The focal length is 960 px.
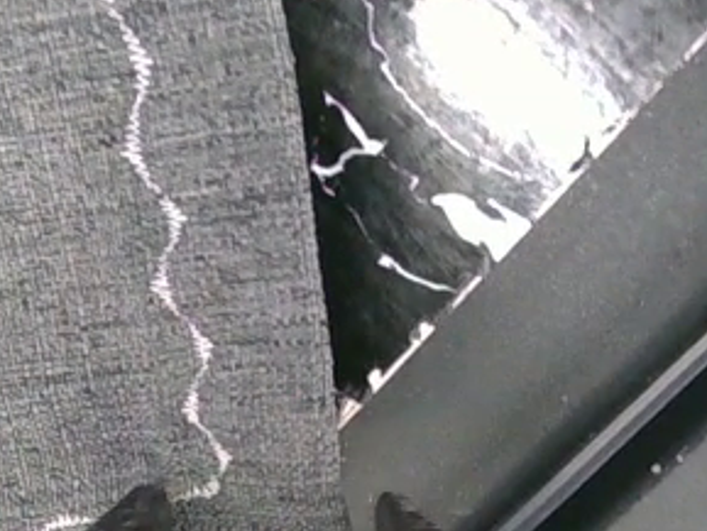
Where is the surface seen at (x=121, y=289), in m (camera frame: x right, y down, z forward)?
(-0.034, 0.004, 0.139)

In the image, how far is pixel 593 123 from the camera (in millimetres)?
139

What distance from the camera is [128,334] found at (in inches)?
5.52

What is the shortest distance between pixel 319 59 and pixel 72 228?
0.042m

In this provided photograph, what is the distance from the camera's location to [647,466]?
6.06 inches

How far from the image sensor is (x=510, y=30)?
0.135 m

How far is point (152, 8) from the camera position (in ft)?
0.427

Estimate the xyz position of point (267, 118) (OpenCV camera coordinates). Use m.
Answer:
(-0.012, -0.020, 0.134)

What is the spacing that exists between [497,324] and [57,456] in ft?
0.233

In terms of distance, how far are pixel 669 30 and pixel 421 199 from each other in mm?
40

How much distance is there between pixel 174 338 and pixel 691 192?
78mm

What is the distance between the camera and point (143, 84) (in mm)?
132

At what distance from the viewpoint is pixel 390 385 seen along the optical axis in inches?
5.82

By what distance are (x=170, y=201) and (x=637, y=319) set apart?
72mm

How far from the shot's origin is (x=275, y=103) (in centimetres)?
13.4

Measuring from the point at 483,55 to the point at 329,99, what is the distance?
2.2 cm

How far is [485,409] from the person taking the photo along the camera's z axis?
0.150 meters

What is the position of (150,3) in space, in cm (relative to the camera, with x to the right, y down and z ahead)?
(-2.7, -3.4, 13.0)
